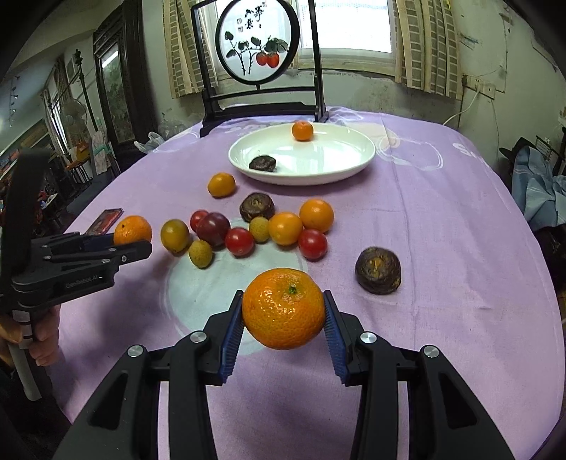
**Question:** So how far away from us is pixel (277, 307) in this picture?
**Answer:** approximately 0.094 metres

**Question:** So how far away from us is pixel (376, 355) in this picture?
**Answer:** approximately 0.066 metres

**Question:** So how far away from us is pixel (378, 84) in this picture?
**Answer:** approximately 0.817 metres

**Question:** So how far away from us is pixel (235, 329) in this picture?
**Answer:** approximately 0.089 metres

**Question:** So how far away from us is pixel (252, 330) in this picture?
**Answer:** approximately 0.096 metres

